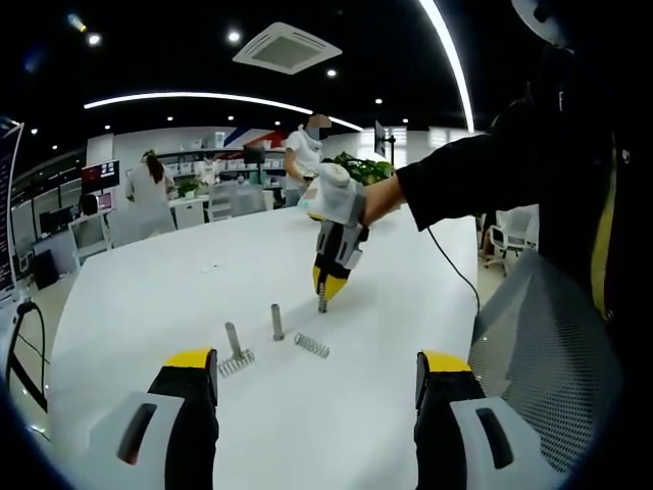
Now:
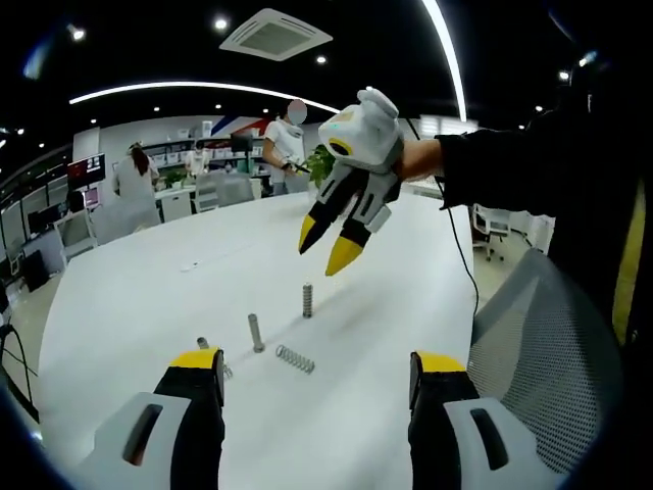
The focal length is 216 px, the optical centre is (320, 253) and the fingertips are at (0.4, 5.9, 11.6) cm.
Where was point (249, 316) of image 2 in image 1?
[272, 306]
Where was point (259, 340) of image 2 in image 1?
[280, 329]
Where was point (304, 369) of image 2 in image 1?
[320, 354]
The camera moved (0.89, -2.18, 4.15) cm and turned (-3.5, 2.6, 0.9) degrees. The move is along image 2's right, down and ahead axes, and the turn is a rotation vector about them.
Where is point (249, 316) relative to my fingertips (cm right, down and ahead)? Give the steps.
Same point in image 1: (272, 306)
Lens distortion: too large to triangulate
Depth: about 24.1 cm
Right of the camera: about -8.5 cm
Down from the camera: about 7.6 cm
From the fingertips = (right, down, depth) - fingertips = (-8.5, 7.6, 24.1) - (0.4, 5.9, 11.6) = (-8.9, 1.7, 12.5) cm
Would closing now pinch that exact spot? no
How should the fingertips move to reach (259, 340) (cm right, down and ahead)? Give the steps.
Same point in image 1: (280, 329)
Lens distortion: too large to triangulate
Depth: about 25.5 cm
Right of the camera: about -7.9 cm
Down from the camera: about 11.2 cm
From the fingertips = (right, down, depth) - fingertips = (-7.9, 11.2, 25.5) - (0.4, 5.9, 11.6) = (-8.3, 5.3, 13.9) cm
Would closing now pinch that exact spot? no
